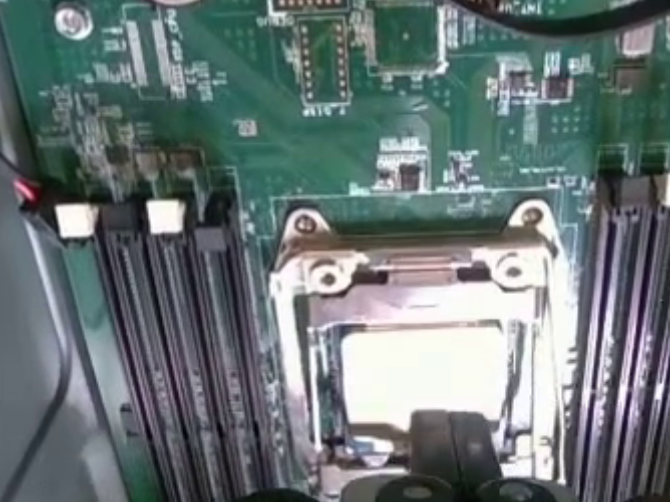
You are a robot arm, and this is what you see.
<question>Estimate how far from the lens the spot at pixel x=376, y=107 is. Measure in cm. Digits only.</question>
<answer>18.1</answer>
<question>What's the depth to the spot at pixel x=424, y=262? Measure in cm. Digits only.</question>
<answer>19.5</answer>
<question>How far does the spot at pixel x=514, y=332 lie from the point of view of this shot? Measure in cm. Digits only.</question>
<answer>20.8</answer>
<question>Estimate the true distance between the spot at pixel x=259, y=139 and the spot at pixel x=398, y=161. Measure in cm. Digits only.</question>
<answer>3.3</answer>
